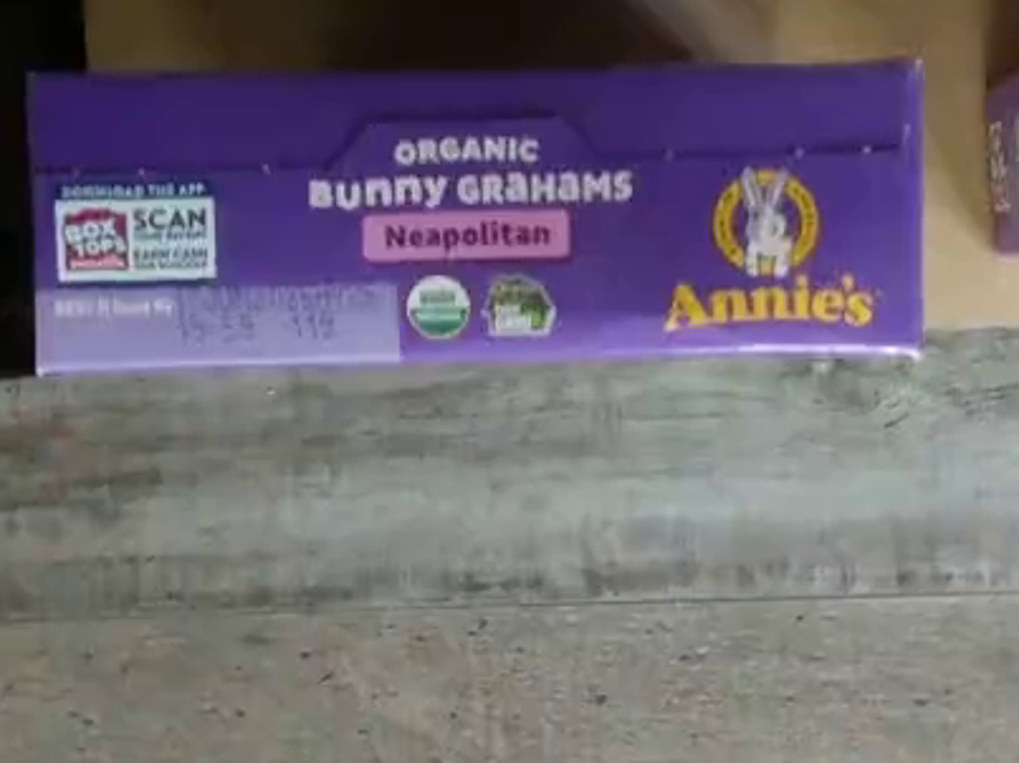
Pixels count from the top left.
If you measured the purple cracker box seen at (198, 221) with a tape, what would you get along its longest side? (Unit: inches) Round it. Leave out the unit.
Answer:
5
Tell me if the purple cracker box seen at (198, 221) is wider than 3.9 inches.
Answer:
No.
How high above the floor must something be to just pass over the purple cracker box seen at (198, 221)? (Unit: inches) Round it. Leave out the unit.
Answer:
11
